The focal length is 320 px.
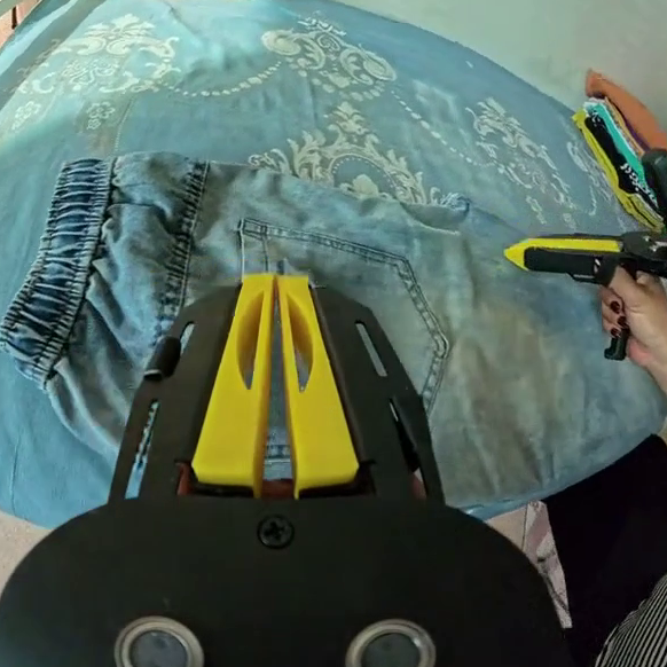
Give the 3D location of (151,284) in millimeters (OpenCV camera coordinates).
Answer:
(-143, -36, 227)

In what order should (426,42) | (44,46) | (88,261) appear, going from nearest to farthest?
(88,261), (44,46), (426,42)

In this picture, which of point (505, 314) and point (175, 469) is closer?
point (175, 469)

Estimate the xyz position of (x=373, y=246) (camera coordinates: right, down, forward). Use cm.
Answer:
(4.6, -9.6, 35.7)

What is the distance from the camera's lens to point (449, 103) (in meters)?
0.575

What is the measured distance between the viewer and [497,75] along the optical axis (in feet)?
2.439

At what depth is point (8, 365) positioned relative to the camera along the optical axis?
210 millimetres

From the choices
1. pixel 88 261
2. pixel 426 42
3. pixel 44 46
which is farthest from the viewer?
pixel 426 42

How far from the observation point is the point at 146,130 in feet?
1.093

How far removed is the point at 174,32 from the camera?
40.7 cm

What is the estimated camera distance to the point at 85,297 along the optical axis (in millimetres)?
212

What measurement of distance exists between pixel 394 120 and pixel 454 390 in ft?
1.492

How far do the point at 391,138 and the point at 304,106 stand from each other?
0.503 ft

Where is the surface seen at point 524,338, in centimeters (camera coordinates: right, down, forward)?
(26.1, 1.3, 40.8)

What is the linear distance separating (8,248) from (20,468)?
244 millimetres

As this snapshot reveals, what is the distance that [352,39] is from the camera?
1.828ft

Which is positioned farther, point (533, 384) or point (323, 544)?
point (533, 384)

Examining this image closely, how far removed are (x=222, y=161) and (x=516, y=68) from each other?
115.8cm

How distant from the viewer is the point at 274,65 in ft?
1.473

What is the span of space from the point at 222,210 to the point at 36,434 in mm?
280

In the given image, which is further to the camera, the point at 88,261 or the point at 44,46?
the point at 44,46

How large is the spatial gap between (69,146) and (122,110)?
0.099m

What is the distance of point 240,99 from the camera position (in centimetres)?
39.9
